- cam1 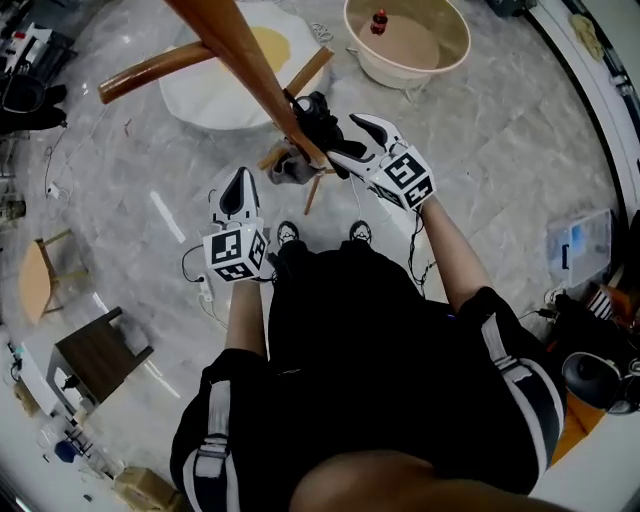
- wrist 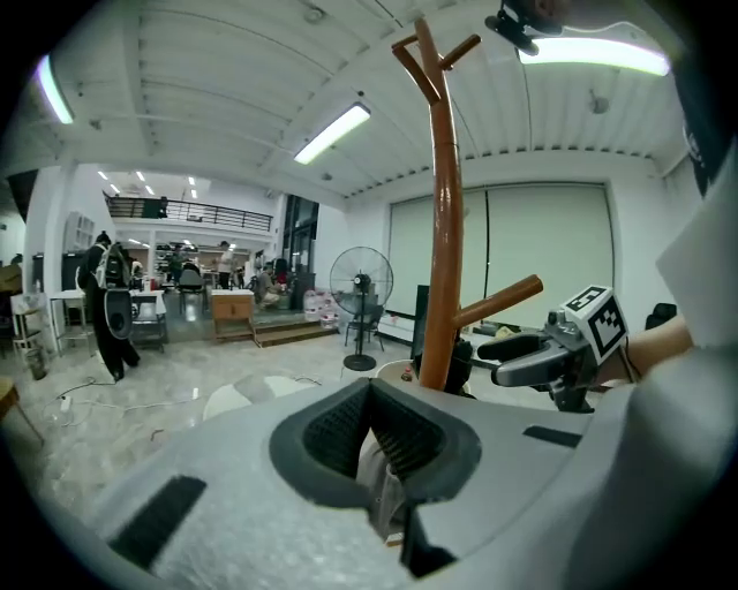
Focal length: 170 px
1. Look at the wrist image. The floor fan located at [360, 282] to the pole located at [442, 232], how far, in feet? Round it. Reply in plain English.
It's about 6 ft.
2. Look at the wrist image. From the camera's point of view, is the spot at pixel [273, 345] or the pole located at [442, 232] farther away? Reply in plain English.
The spot at pixel [273, 345], it's more distant.
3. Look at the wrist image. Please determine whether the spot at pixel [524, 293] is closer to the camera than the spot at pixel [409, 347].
yes
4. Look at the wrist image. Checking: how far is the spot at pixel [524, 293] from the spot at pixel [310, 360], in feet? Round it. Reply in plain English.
Best guess: 8 ft.
